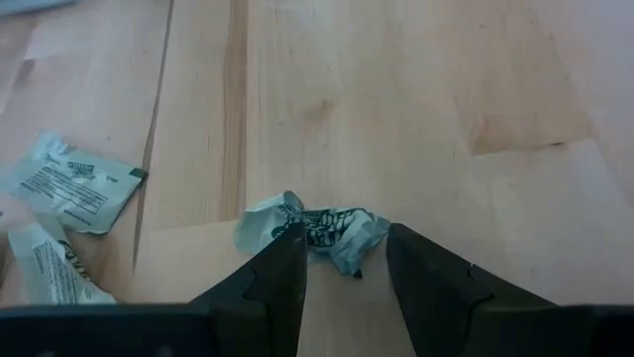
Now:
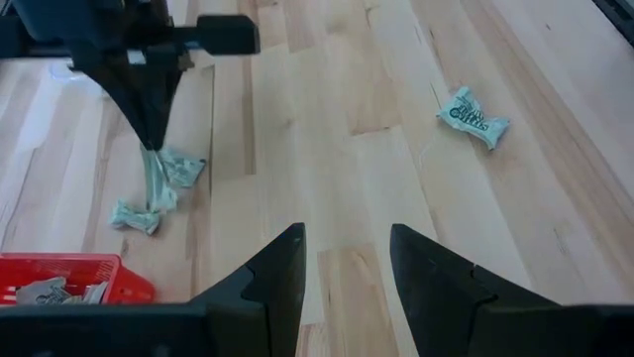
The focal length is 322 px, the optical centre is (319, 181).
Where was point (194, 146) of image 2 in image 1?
[115, 137]
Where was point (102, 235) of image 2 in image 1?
out of view
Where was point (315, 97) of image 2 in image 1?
[383, 58]
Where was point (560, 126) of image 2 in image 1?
out of view
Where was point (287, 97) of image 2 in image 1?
[322, 53]
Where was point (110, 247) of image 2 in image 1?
out of view
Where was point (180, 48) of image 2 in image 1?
out of view
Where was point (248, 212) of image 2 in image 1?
hidden
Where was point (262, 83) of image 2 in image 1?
[268, 21]
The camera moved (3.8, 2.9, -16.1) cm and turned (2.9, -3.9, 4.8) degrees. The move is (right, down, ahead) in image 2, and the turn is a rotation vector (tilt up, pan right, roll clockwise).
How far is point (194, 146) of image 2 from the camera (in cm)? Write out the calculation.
Match in image 1: (115, 137)
Lens distortion: small
Without the rotation = (115, 137) rotated by (-2.9, 3.9, -4.8) degrees = (143, 170)
Disparity in x = 143 - 194 = -51 px
Pixels from centre = 143 - 319 = -176 px
Depth = (focal length * move right - pixels from centre * move ahead) / disparity = (322 * 3.8 - (-176) * (-16.1)) / (-51) = (1223.6 - 2833.6) / (-51) = -1610 / (-51) = 31.6 cm
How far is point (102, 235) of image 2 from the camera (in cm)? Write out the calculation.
Match in image 1: out of view, so can't triangulate
Estimated depth ~ 29.3 cm
